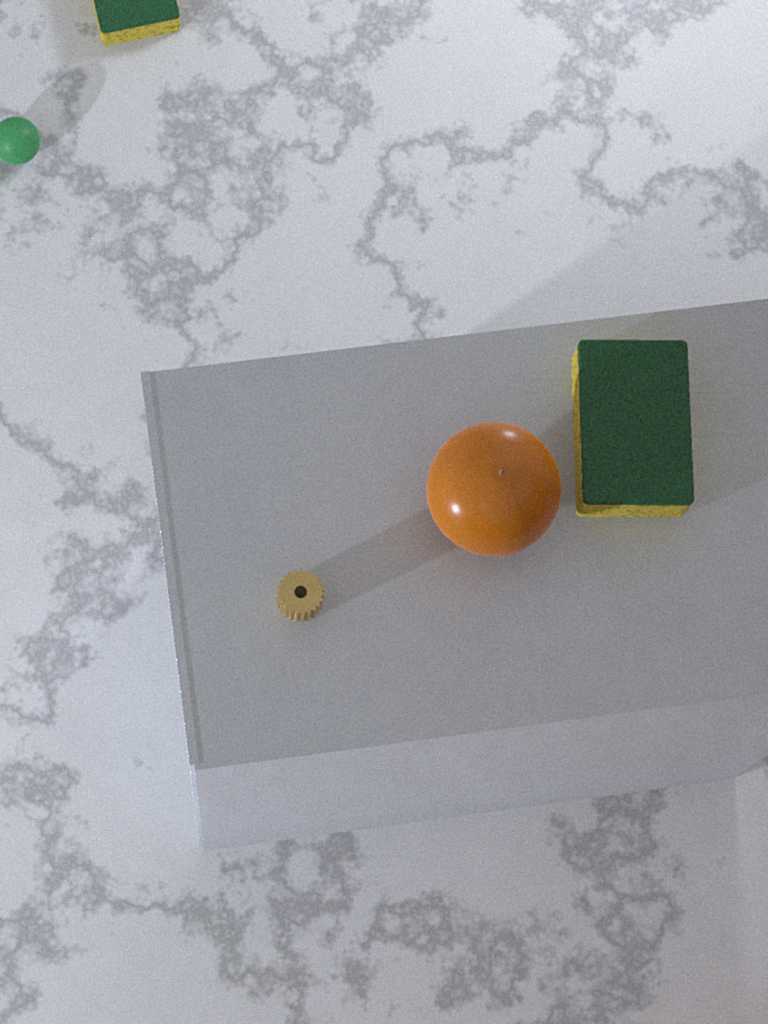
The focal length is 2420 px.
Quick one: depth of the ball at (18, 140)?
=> 1.99 m
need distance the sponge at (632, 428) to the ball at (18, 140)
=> 0.72 m
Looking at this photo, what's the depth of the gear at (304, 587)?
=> 1.47 m
